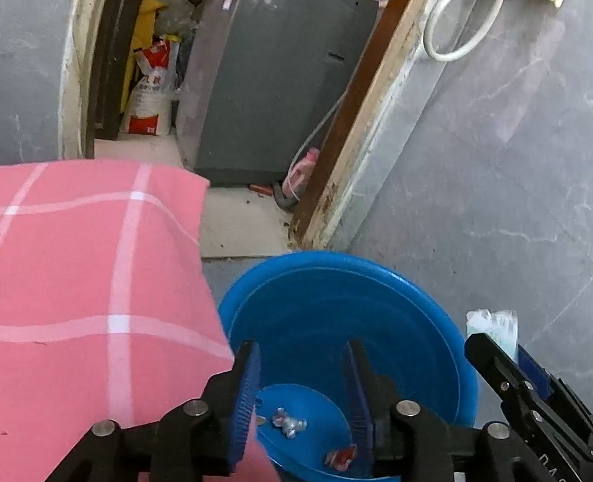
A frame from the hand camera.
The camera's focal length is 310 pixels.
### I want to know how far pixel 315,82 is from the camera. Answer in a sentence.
Pixel 315,82 is at a depth of 100.9 centimetres.

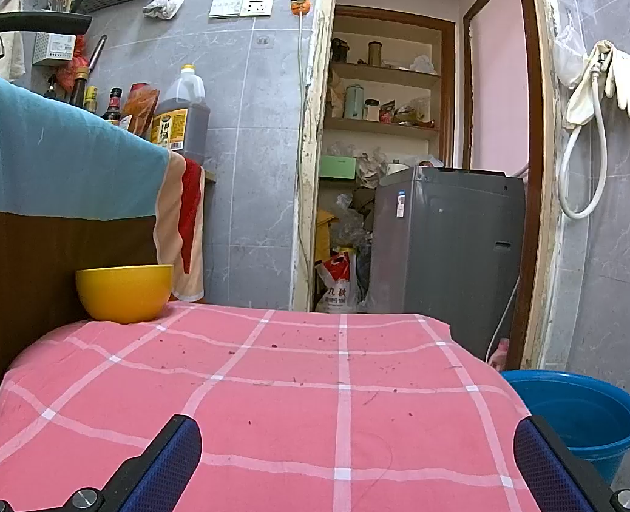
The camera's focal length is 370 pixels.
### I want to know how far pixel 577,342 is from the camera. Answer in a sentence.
Pixel 577,342 is at a depth of 90.2 centimetres.

